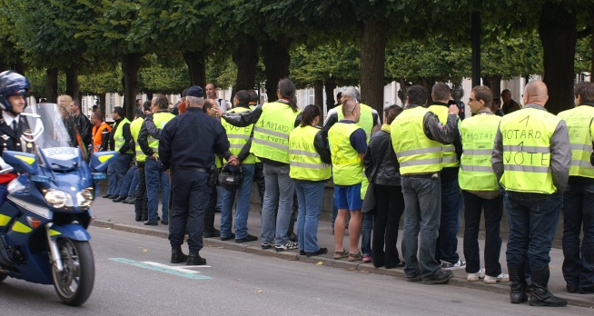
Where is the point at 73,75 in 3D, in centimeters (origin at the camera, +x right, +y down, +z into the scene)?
(-794, -291, 3551)

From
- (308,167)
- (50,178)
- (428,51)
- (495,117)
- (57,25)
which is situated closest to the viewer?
(50,178)

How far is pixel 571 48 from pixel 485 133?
31.0 ft

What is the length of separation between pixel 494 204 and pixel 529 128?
4.17ft

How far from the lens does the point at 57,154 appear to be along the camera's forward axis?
27.3ft

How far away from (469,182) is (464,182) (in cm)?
6

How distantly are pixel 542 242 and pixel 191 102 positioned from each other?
4417mm

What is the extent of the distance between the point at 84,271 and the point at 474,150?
161 inches

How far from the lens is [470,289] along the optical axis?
10197mm

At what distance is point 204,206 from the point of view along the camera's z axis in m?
11.5

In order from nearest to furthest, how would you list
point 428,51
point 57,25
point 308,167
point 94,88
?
point 308,167
point 57,25
point 428,51
point 94,88

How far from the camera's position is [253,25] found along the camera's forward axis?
21.0 meters

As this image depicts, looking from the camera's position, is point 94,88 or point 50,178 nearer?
point 50,178

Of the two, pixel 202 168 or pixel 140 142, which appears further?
pixel 140 142

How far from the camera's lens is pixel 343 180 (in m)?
11.7

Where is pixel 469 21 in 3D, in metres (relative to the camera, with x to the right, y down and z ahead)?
(3.65, -2.90, 21.17)

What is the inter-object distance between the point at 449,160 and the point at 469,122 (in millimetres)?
718

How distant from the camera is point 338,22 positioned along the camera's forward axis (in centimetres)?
1926

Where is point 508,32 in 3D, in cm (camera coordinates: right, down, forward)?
(471, -281, 2225)

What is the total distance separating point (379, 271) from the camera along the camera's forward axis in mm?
11235

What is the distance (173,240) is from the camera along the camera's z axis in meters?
11.6

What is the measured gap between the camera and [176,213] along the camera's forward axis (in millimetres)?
11561

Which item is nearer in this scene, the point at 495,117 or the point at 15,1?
the point at 495,117
